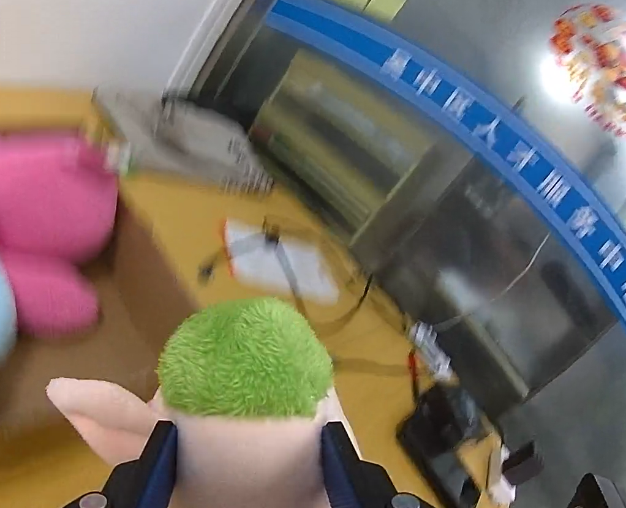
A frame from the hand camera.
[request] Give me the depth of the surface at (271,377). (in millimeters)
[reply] 100 mm.
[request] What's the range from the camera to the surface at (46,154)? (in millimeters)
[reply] 233 mm.
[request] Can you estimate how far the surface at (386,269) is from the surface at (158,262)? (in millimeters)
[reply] 555 mm.
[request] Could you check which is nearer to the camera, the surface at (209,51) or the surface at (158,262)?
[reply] The surface at (158,262).
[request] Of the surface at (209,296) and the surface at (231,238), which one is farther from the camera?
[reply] The surface at (231,238).
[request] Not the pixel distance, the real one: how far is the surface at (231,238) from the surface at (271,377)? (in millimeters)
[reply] 452 mm.
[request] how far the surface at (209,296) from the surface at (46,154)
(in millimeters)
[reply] 239 mm.
